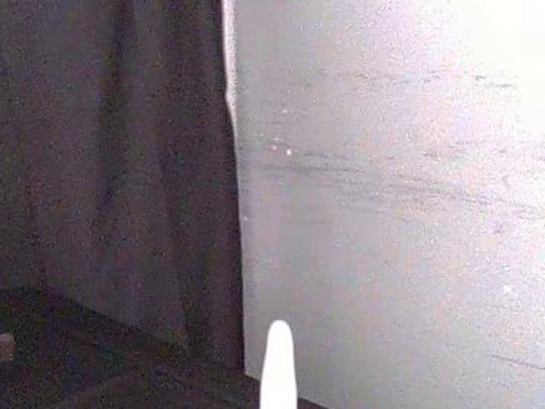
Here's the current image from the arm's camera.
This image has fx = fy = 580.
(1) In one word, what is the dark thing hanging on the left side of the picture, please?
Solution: Curtain
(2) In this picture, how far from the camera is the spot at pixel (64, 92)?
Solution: 80.0 cm.
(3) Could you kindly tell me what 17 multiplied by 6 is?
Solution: It is 102.
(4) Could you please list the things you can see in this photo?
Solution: There is a dark curtain, a pale scuffed panel, a dark surface and a slim white object with a rounded tip.
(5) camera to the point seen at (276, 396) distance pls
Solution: 15.1 cm.
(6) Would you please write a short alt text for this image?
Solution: Grainy close view of dark fabric hanging beside a light, scuffed panel, with a white rounded tip poking up from below.
